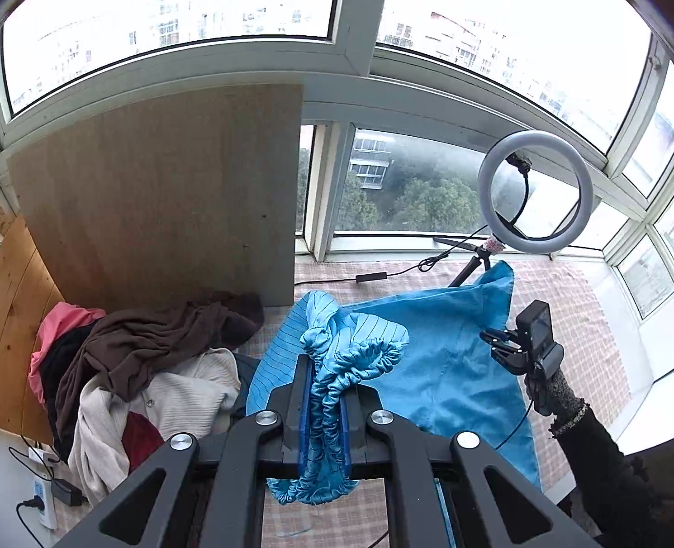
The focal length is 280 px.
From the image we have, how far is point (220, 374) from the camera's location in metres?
0.357

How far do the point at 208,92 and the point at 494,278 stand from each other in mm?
625

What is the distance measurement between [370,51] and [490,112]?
0.227 meters

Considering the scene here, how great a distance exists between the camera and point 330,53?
268 millimetres

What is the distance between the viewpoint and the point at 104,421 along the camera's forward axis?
0.648 ft

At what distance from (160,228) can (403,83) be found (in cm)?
42.3

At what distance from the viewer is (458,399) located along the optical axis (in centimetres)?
45.2

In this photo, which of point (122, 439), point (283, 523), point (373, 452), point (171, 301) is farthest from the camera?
point (171, 301)

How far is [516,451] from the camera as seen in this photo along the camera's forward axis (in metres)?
0.389

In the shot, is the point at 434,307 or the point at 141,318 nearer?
the point at 141,318

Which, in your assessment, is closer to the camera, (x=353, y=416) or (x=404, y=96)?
(x=353, y=416)

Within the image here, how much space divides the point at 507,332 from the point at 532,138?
352 millimetres

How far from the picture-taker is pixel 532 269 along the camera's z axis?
0.757 m

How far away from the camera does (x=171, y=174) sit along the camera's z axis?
0.318 m

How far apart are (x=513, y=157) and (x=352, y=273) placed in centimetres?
42.2

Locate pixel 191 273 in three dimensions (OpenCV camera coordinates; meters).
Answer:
(-0.254, -0.003, 0.438)

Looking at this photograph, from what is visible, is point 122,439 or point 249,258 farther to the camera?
point 249,258

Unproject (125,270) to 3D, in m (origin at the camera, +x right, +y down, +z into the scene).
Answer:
(-0.387, -0.012, 0.401)

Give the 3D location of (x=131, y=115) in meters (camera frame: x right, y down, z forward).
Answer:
(-0.257, -0.209, 0.238)

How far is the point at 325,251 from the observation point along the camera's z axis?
0.610 m

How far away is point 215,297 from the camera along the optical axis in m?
0.487

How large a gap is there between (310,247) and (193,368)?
1.183 feet

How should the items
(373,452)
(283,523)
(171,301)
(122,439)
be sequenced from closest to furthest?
(373,452)
(122,439)
(283,523)
(171,301)
